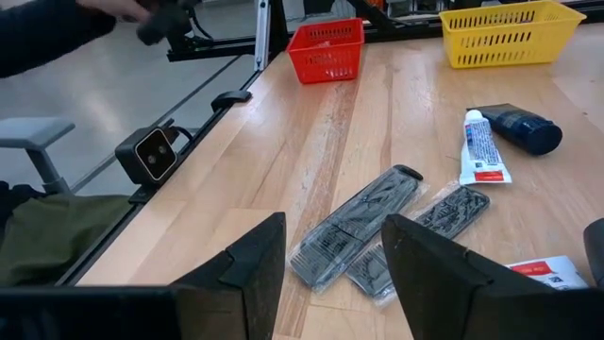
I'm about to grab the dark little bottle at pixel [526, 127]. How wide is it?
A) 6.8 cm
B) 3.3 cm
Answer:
B) 3.3 cm
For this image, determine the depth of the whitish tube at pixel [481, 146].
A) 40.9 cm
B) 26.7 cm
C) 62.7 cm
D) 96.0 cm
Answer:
B) 26.7 cm
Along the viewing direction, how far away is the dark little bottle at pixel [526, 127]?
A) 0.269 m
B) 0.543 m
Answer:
A) 0.269 m
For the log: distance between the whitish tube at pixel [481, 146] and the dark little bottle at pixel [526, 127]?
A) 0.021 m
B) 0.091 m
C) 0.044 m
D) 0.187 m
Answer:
C) 0.044 m
